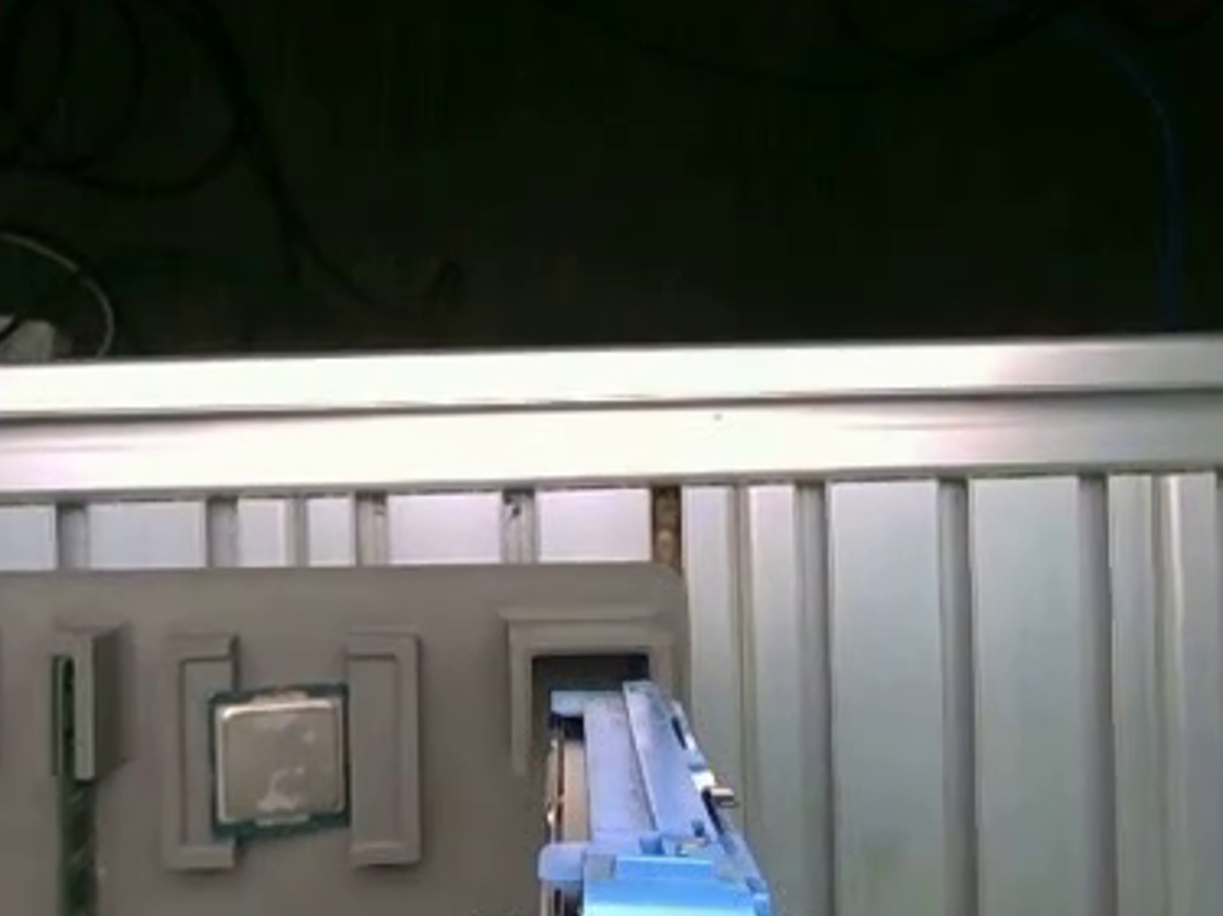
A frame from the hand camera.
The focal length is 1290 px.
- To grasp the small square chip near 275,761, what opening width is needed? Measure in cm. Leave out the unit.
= 3.5
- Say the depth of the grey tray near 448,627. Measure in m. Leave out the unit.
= 0.342
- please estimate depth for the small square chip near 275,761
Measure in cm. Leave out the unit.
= 32.8
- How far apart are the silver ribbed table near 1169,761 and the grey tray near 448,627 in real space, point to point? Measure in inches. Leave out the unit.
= 8.1
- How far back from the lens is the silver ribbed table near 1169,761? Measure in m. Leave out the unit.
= 0.360
